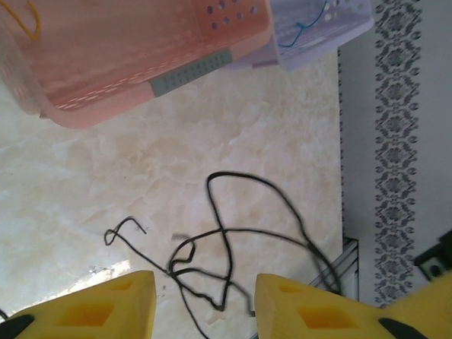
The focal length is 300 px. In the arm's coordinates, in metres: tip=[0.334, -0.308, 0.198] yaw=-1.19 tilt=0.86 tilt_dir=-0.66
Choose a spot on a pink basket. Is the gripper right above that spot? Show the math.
Pink basket: pixel (109, 53)
Where the gripper would land: (35, 212)
Error right in the picture ≈ 0.057 m
Error up in the picture ≈ 0.128 m
Picture right, in the arm's axes = (cos(yaw), sin(yaw)) = (cos(-1.19), sin(-1.19)) = (0.372, -0.928)
Picture up, in the arm's axes = (-sin(yaw), cos(yaw)) = (0.928, 0.372)
Move = error right × picture right + error up × picture up = 0.057 × (0.372, -0.928) + 0.128 × (0.928, 0.372) = (0.140, -0.005) m
New position = tip + move = (0.334, -0.308) + (0.140, -0.005) = (0.474, -0.313) m
Length of the move = √(0.140² + (-0.005)²) = 0.140 m
Lined up (within 0.02 m)? 0.140 ≥ 0.02, so no
